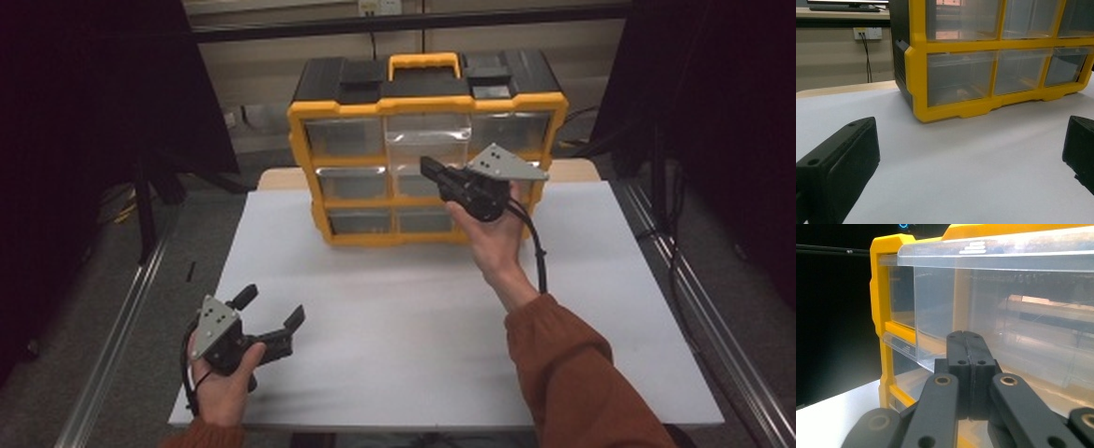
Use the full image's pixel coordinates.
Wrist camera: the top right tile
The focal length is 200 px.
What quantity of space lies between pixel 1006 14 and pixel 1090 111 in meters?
0.246

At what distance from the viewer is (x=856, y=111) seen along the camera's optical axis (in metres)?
0.345

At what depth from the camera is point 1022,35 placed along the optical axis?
1.075ft

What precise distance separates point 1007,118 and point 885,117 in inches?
8.01

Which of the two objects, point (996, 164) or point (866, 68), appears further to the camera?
point (866, 68)

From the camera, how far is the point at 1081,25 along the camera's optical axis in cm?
37.5

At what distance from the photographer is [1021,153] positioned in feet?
0.863

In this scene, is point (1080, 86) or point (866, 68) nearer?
point (1080, 86)

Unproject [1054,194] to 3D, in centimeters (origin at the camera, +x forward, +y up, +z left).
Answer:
(20.7, -8.6, -11.5)

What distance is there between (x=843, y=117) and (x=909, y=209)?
0.685 feet

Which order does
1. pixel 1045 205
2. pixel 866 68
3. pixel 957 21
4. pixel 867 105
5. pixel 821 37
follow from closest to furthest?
pixel 1045 205, pixel 957 21, pixel 867 105, pixel 821 37, pixel 866 68

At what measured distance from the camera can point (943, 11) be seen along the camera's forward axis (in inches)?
10.19

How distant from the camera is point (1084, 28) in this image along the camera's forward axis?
38.0 cm

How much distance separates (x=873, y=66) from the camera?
1.661 m

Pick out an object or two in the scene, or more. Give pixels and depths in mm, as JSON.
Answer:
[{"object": "organizer", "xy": [1005, 60], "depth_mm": 335}]

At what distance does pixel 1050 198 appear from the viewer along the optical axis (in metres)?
0.202

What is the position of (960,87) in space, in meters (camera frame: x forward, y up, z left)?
(0.323, 0.039, -0.025)

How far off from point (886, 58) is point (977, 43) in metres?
1.517
